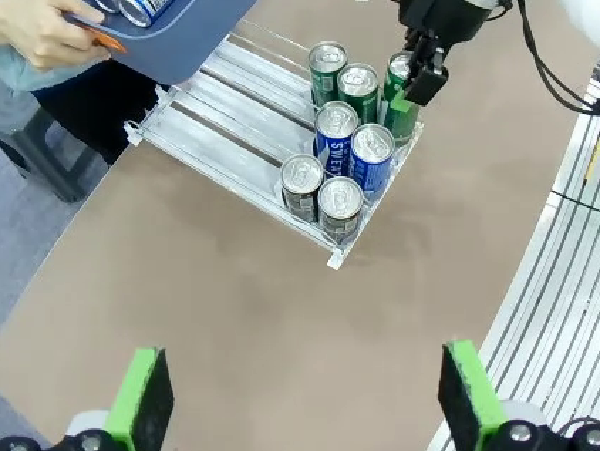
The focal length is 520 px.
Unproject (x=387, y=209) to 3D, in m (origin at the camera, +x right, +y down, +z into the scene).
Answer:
(0.123, -0.021, 0.711)

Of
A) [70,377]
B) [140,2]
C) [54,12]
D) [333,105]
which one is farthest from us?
[70,377]

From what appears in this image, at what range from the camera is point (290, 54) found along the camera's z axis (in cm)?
79.6

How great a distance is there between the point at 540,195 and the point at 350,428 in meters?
0.43

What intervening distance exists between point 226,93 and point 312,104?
0.445 ft

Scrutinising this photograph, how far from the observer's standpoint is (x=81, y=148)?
5.777 feet

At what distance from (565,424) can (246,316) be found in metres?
0.55

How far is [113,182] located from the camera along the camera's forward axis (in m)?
0.74

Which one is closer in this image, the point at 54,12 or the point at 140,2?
the point at 54,12

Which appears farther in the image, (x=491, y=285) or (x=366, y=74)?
(x=491, y=285)

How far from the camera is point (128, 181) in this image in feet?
2.44

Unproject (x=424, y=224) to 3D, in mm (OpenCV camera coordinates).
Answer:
(174, -1, 702)

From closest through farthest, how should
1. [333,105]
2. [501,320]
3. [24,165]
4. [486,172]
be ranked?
1. [333,105]
2. [486,172]
3. [501,320]
4. [24,165]

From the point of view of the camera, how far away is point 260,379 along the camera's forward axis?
648 mm

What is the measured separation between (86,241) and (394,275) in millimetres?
449

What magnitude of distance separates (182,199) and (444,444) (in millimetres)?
547

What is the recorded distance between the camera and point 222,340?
66.5 cm

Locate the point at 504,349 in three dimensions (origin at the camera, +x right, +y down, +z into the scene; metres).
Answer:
(0.331, 0.205, 0.774)

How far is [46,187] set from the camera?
1.74m

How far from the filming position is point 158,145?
29.56 inches

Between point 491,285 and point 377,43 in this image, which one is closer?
point 491,285

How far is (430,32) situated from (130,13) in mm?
344

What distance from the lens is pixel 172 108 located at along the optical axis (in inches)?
30.33
